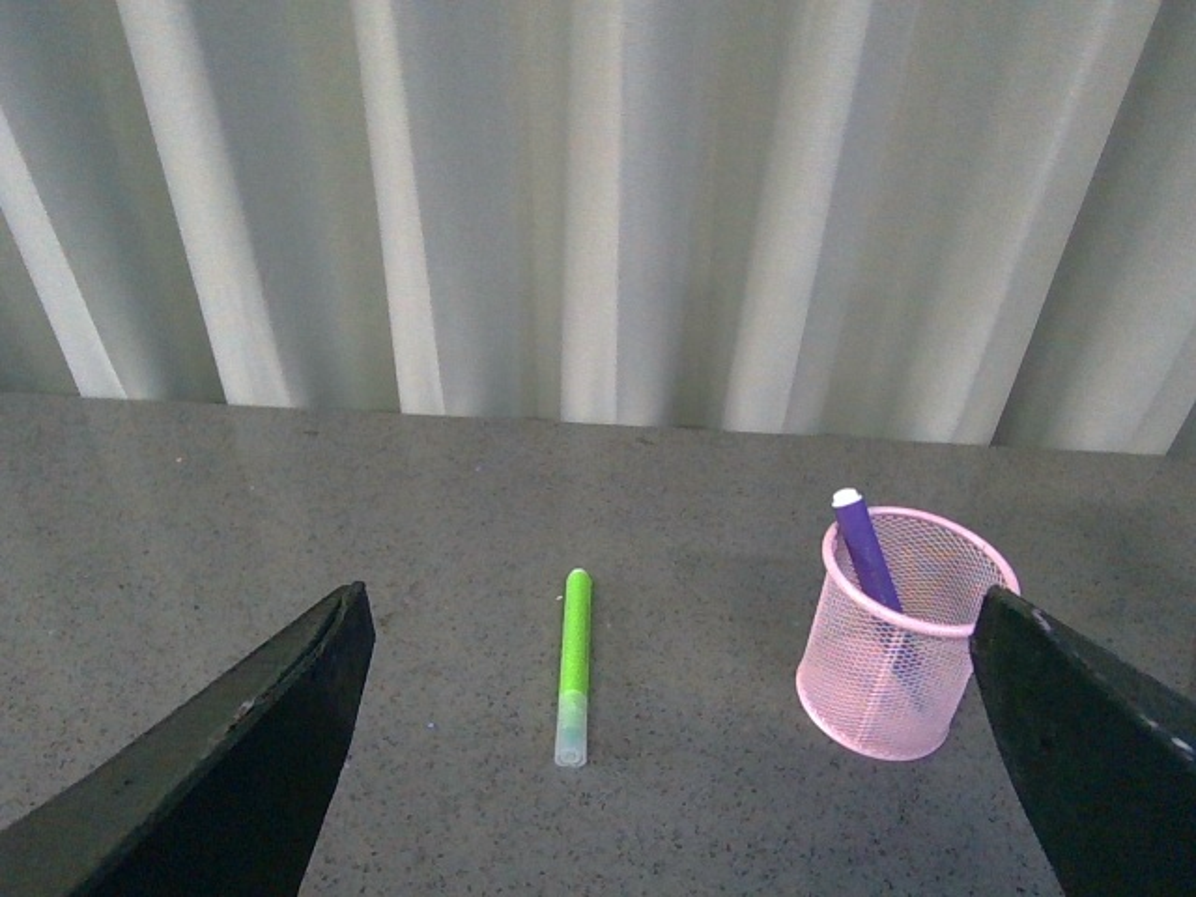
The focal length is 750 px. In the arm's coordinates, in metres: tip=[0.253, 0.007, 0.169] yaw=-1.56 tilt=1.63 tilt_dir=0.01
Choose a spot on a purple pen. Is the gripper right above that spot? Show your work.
Purple pen: pixel (849, 505)
Where the gripper would land: below the image
Error right in the image ≈ 0.120 m
Error up in the image ≈ 0.236 m
Image right, in the arm's axes = (cos(yaw), sin(yaw)) = (cos(-1.56), sin(-1.56)) = (0.011, -1.000)
Image up, in the arm's axes = (-sin(yaw), cos(yaw)) = (1.000, 0.011)
Move = error right * image right + error up * image up = 0.120 * (0.011, -1.000) + 0.236 * (1.000, 0.011) = (0.237, -0.117) m
Target = tip + move = (0.253, 0.007) + (0.237, -0.117) = (0.490, -0.110) m
Distance to move = sqrt(0.237^2 + (-0.117)^2) = 0.264 m
Lined up (within 0.02 m)? 0.264 >= 0.02, so no
